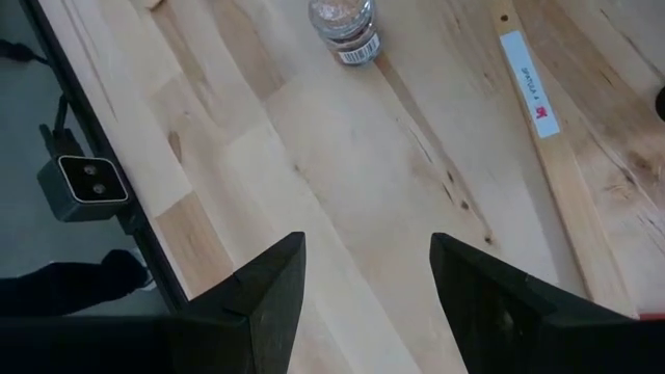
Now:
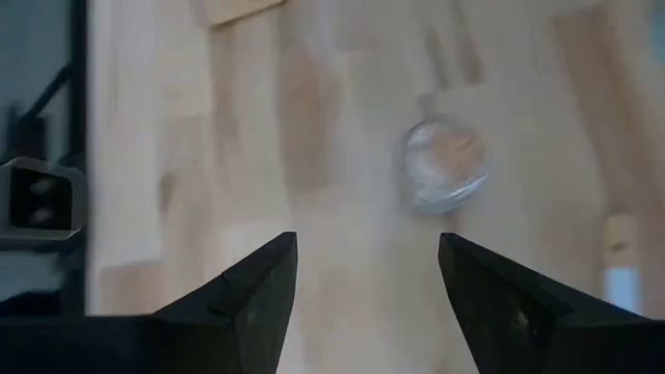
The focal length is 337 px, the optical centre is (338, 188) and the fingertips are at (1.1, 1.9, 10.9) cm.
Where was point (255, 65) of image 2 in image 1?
[194, 22]
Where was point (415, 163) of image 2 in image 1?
[317, 13]
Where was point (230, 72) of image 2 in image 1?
[179, 35]
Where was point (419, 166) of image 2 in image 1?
[320, 13]
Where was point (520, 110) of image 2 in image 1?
out of view
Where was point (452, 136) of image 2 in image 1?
out of view
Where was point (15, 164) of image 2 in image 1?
[62, 158]
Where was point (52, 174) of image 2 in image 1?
[93, 159]
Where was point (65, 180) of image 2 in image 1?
[105, 162]
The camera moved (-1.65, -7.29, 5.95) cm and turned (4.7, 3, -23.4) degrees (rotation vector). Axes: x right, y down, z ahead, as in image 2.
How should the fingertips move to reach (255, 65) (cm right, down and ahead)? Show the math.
Match in image 1: (194, 22)
Lens distortion: small
With the camera's turn undone = (194, 22) rotated by (-4.7, -3, 23.4) degrees = (251, 7)
Disparity in y = 7 - 65 = -58 px
Pixels from centre = 7 - 188 = -181 px
Depth = (focal length · move down - pixels from centre · move ahead) / disparity = (337 · (-7.29) - (-181) · 5.95) / (-58) = (-2456.73 - (-1076.95)) / (-58) = -1379.78 / (-58) = 23.8 cm
Right of the camera = (x - centre x) · depth / focal length = (255 - 338) · 23.8 / 337 = -5.9 cm
Down from the camera = (y - centre y) · depth / focal length = (65 - 188) · 23.8 / 337 = -8.7 cm
Offset = (right, down, depth) - fingertips = (-5.9, -8.7, 23.8) - (1.1, 1.9, 10.9) = (-7.0, -10.6, 12.9) cm
Would the fingertips close on that exact spot? no
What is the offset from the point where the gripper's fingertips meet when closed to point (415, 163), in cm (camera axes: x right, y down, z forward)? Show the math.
Match in image 1: (317, 13)
Lens distortion: small
With the camera's turn undone = (317, 13) rotated by (-4.7, -3, 23.4) degrees = (364, 48)
Disparity in y = 48 - 163 = -115 px
Pixels from centre = 48 - 188 = -140 px
Depth = (focal length · move down - pixels from centre · move ahead) / disparity = (337 · (-7.29) - (-140) · 5.95) / (-115) = (-2456.73 - (-833)) / (-115) = -1623.73 / (-115) = 14.1 cm
Right of the camera = (x - centre x) · depth / focal length = (415 - 338) · 14.1 / 337 = 3.2 cm
Down from the camera = (y - centre y) · depth / focal length = (163 - 188) · 14.1 / 337 = -1.0 cm
Offset = (right, down, depth) - fingertips = (3.2, -1.0, 14.1) - (1.1, 1.9, 10.9) = (2.1, -2.9, 3.2) cm
Would the fingertips close on that exact spot? no
